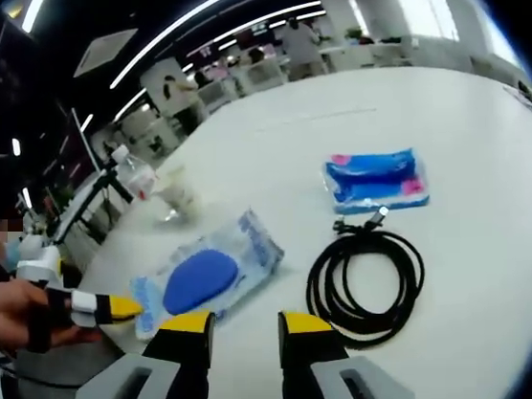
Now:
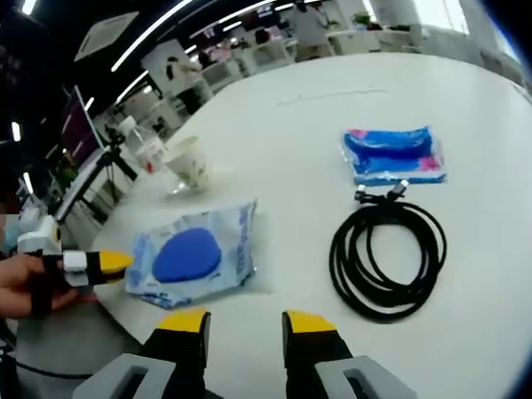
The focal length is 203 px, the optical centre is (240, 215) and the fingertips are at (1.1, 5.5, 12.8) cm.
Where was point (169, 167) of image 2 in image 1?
[160, 196]
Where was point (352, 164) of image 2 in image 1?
[333, 192]
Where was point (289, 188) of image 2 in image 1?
[272, 217]
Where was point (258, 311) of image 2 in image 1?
[253, 331]
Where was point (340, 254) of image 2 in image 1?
[316, 286]
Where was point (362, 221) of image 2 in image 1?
[339, 252]
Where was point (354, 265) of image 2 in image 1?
[330, 296]
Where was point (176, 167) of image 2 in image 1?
[166, 197]
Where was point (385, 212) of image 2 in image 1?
[363, 241]
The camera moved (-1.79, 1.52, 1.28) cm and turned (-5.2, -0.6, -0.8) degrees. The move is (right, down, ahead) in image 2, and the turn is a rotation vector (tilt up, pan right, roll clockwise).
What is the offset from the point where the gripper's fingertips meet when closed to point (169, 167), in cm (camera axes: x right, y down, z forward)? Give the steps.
In image 1: (160, 196)
Lens distortion: too large to triangulate
Estimated depth ≈ 30.7 cm
Right of the camera ≈ -11.5 cm
Down from the camera ≈ -7.7 cm
Offset = (right, down, depth) − fingertips = (-11.5, -7.7, 30.7) − (1.1, 5.5, 12.8) = (-12.6, -13.2, 17.9) cm
Would closing now pinch that exact spot? no
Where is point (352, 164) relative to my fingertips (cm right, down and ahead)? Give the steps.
In image 1: (333, 192)
Lens distortion: too large to triangulate
Estimated depth ≈ 21.2 cm
Right of the camera ≈ 13.4 cm
Down from the camera ≈ -6.2 cm
Offset = (right, down, depth) − fingertips = (13.4, -6.2, 21.2) − (1.1, 5.5, 12.8) = (12.3, -11.7, 8.4) cm
Would closing now pinch that exact spot? no
